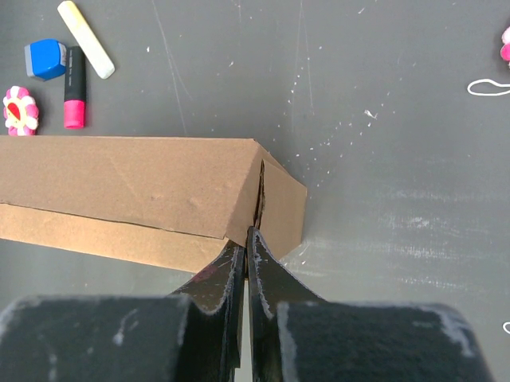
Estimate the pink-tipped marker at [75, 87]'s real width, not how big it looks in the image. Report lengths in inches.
1.0 in

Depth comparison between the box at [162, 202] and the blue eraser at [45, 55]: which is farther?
the blue eraser

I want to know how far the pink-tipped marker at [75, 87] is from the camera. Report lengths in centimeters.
39.2 cm

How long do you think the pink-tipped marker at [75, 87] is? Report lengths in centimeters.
10.8 cm

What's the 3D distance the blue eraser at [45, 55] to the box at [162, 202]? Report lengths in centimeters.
38.4 cm

